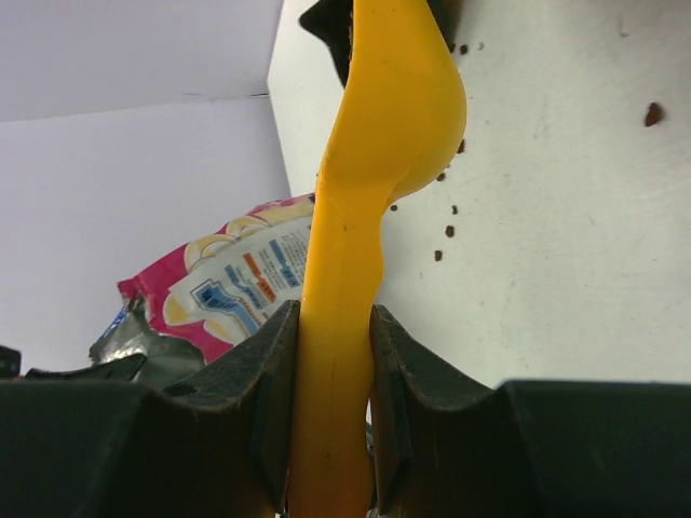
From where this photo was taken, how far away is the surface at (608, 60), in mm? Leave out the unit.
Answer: 188
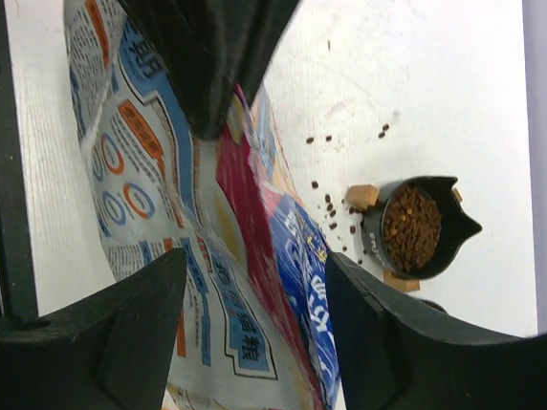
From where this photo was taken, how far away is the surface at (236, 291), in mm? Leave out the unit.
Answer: 166
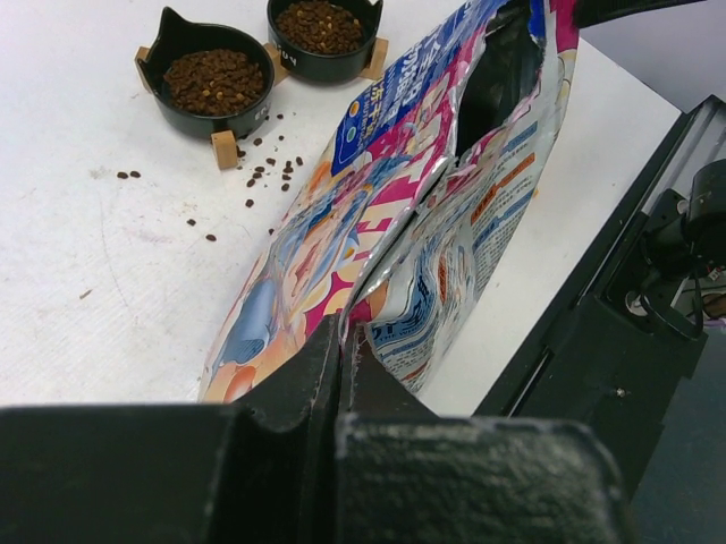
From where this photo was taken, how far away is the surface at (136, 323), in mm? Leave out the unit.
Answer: 405
